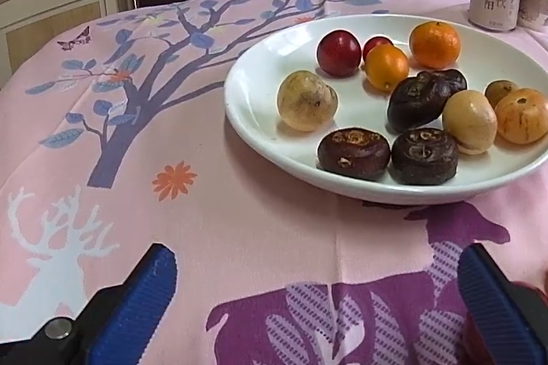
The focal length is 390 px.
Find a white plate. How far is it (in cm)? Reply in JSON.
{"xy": [488, 59], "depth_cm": 33.1}
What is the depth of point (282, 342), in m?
0.161
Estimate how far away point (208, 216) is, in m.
0.222
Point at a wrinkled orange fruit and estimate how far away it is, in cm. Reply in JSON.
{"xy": [435, 47], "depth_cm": 32.0}
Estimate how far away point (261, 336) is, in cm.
16.4
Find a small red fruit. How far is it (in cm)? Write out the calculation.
Pixel: (337, 55)
Opposite edges: (338, 29), (338, 76)
Size in the image = 76 - 29 = 47 px
True size ≈ 4.1 cm
Distance from the camera = focal length · true size / size in the image = 390 · 4.1 / 47 = 34.0 cm
